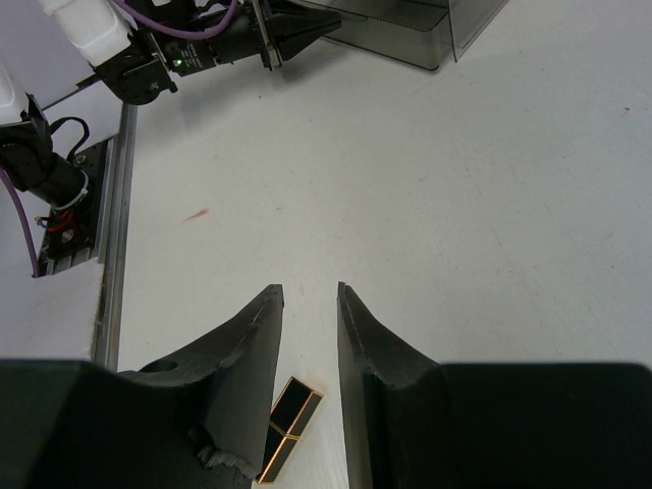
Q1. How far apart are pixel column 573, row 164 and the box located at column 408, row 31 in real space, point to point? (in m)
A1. Somewhere around 0.22 m.

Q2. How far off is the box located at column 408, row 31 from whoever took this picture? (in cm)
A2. Roughly 42 cm from the viewpoint.

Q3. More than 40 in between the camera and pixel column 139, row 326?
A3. nope

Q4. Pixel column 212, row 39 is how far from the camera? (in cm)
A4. Somewhere near 46 cm.

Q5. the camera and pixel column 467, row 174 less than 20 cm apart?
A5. nope

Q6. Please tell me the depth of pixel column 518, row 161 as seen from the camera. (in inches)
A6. Close to 14 in.

